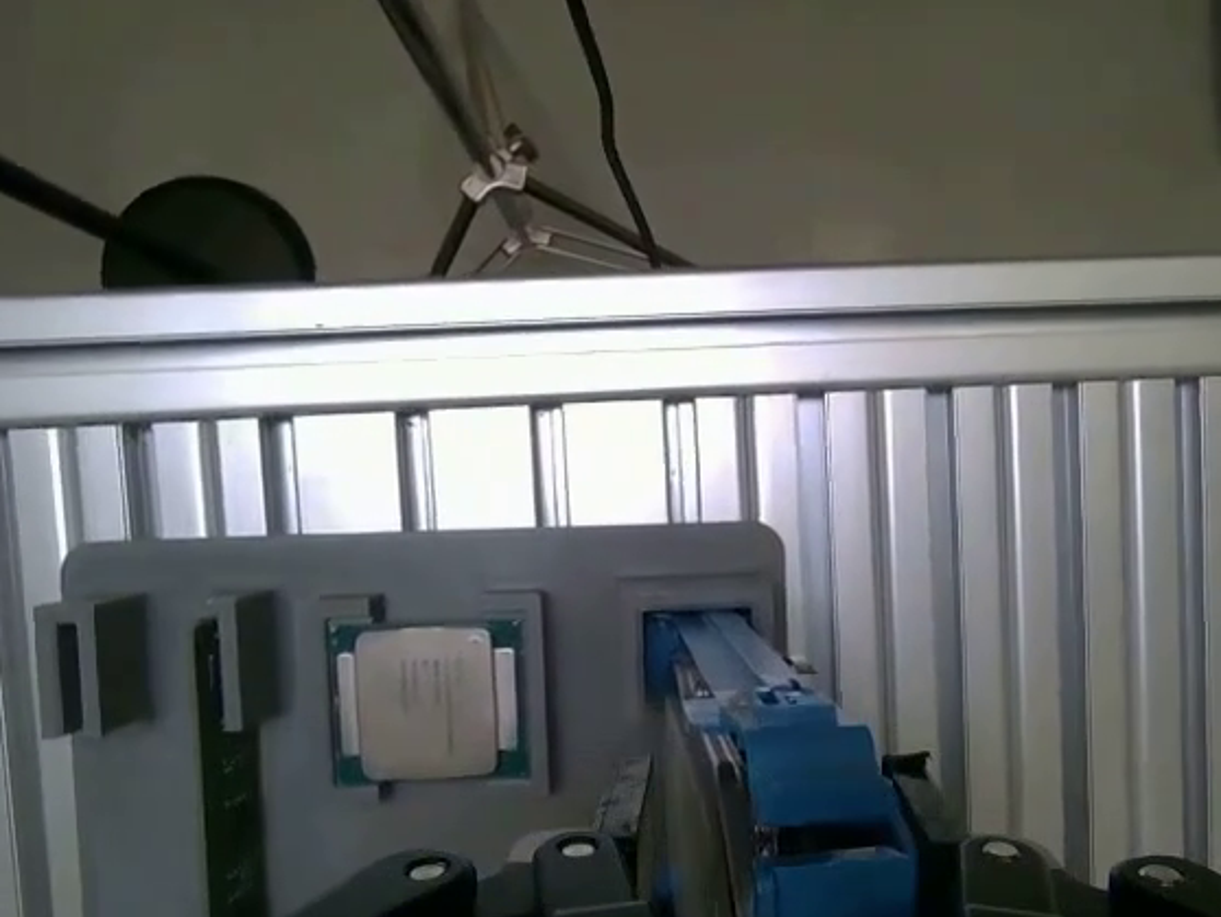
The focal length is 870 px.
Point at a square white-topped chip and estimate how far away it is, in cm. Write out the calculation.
Pixel: (425, 679)
Edges: (422, 629), (429, 777)
Apparent size = √((429 - 422)² + (777 - 629)²) = 148 px
True size ≈ 4.2 cm
Depth = focal length × true size / apparent size = 870 × 4.2 / 148 = 24.7 cm
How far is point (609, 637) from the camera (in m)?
0.253
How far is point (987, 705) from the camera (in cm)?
26.8
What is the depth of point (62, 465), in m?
0.249
